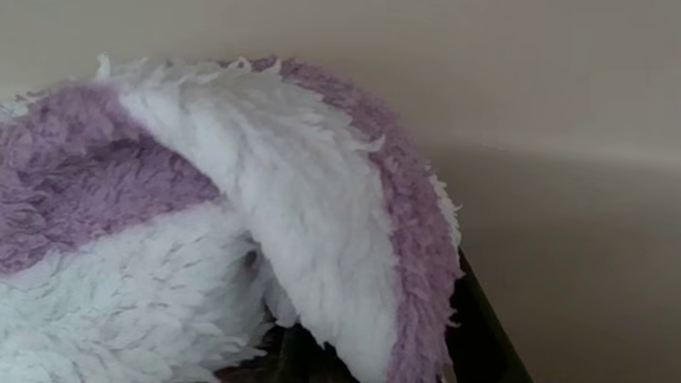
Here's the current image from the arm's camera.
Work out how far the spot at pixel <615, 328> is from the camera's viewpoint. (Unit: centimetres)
Estimated at 15.0 centimetres.

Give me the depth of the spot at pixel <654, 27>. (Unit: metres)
Looks like 0.163 metres.

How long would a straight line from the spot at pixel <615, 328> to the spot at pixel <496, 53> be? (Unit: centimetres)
7.7 centimetres or so.

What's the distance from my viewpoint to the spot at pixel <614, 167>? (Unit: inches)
6.2 inches, roughly.

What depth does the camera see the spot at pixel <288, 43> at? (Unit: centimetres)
Estimated at 18.1 centimetres.

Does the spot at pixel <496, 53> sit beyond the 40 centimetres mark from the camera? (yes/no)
No

